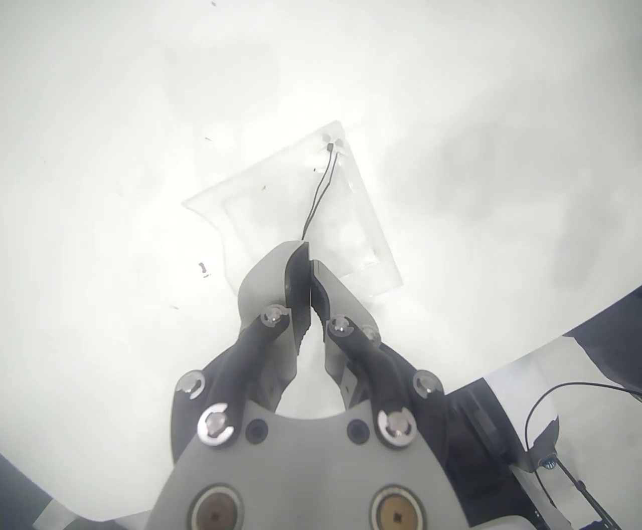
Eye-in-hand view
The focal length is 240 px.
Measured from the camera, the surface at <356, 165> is 15.5 cm away.
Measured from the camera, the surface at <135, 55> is 14.1 cm away.
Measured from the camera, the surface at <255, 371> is 7.3 cm away.
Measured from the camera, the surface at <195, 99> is 14.8 cm away.
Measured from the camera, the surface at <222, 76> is 14.3 cm away.
